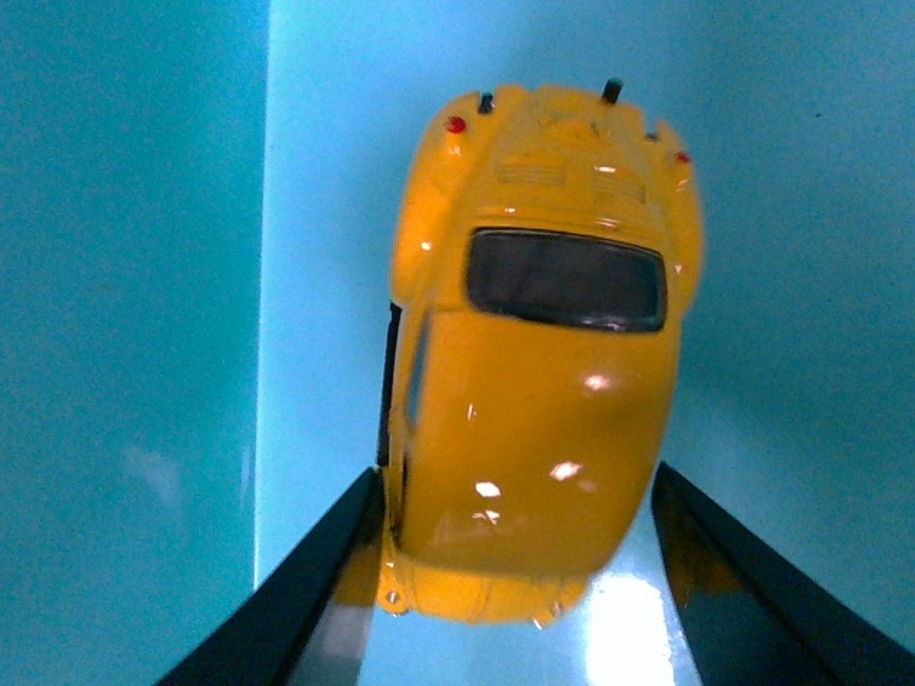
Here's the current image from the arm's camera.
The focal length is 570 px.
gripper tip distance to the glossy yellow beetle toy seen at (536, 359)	3.2 centimeters
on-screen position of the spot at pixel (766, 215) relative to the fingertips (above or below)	above
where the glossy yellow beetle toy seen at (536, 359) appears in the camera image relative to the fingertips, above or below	above
